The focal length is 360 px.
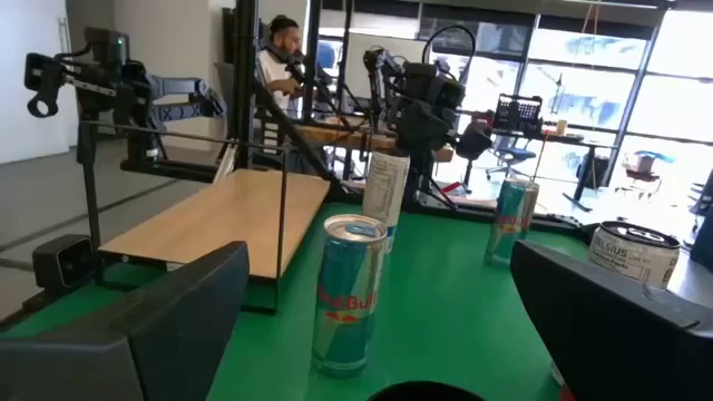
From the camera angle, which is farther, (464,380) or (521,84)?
(521,84)

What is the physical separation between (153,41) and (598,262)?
12.109ft

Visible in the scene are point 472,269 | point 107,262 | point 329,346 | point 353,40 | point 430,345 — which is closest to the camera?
point 329,346

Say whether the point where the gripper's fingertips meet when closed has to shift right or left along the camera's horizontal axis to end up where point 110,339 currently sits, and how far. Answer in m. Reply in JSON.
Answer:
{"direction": "left", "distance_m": 0.049}

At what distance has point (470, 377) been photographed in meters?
0.346

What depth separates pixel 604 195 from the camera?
356.6 cm

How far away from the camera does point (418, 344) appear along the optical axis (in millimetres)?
380

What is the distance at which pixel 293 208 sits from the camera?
1.823 feet

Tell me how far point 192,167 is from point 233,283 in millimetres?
747

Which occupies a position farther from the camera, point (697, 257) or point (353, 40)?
point (353, 40)

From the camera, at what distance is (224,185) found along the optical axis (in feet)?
2.021

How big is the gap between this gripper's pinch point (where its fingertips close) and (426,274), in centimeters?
43.4

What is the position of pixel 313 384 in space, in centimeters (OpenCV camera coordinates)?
(-3.6, 16.0, 31.4)

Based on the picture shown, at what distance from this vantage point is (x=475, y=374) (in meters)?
0.350

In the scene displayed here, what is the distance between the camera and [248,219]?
1.629 feet

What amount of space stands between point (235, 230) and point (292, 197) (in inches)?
5.95

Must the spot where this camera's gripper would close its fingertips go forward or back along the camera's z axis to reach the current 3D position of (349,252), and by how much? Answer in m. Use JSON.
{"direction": "forward", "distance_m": 0.167}

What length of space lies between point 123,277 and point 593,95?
443.5cm

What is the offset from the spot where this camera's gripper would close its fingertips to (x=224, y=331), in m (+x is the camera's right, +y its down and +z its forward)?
(-0.043, 0.014, -0.018)

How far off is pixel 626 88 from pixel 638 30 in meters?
0.559

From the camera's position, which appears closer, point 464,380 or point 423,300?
point 464,380

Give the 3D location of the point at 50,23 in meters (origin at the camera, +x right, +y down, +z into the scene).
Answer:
(-2.682, -1.567, 3.159)

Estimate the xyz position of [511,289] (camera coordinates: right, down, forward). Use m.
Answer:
(0.222, 0.124, 0.510)

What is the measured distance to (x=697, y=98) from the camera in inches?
137.47

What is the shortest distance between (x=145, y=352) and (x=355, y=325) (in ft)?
0.838

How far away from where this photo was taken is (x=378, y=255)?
285 mm

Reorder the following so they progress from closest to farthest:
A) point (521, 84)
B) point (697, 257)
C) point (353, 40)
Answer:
point (697, 257)
point (353, 40)
point (521, 84)
